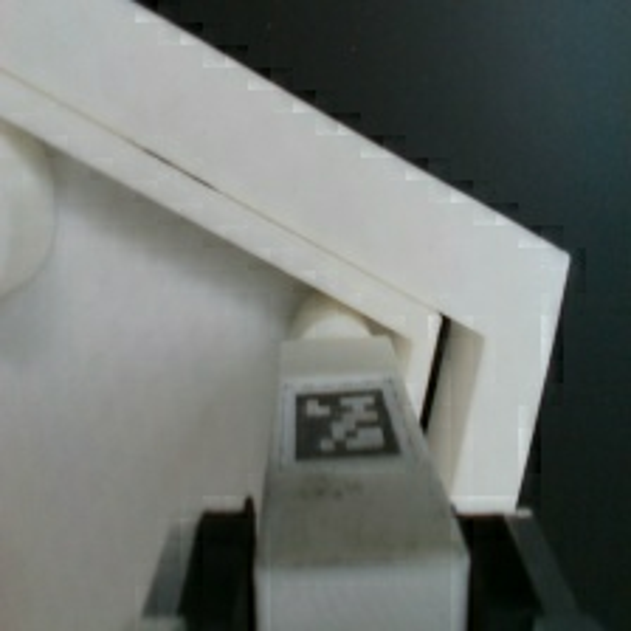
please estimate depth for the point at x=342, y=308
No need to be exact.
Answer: 0.14 metres
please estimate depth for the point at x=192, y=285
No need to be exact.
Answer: 0.15 metres
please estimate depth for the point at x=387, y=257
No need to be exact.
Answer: 0.13 metres
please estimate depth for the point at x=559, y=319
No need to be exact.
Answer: 0.16 metres
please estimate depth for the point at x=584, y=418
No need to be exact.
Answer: 0.16 metres
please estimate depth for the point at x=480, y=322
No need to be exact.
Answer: 0.13 metres
